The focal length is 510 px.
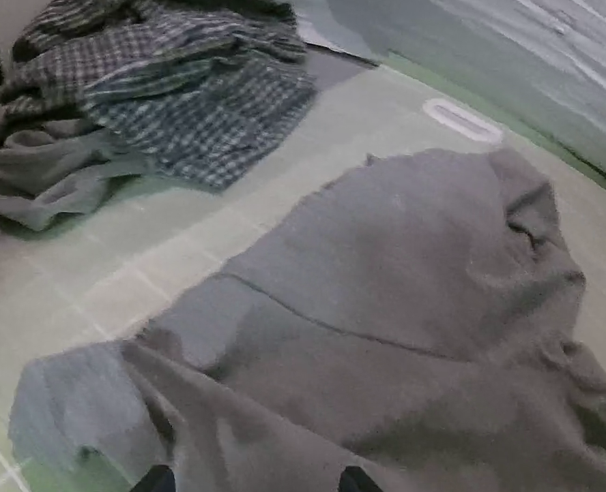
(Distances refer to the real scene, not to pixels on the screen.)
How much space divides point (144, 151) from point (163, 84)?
0.054m

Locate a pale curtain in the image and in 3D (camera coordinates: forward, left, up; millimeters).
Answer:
(600, 11), at (427, -308, 261)

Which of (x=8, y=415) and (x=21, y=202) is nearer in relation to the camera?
(x=8, y=415)

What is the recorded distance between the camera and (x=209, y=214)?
0.373m

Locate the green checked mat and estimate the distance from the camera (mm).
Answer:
[40,284], 301 mm

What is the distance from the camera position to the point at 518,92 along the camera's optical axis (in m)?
0.546

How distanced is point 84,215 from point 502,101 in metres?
0.479

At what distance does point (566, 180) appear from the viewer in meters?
0.510

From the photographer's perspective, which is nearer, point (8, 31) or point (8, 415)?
point (8, 415)

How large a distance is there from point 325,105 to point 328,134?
0.069 meters

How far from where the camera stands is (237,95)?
43.3cm

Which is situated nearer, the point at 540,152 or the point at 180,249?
the point at 180,249

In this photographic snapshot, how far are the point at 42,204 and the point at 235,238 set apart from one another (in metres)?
0.141

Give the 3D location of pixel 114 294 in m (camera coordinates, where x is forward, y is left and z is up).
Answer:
(0.303, 0.117, -0.027)

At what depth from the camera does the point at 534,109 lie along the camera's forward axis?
0.544 meters

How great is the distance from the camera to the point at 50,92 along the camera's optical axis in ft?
1.152

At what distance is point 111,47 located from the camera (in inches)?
15.47

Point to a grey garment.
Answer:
(381, 298)

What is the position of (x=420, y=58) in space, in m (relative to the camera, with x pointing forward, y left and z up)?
(0.616, -0.151, 0.246)

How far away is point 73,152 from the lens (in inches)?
13.71
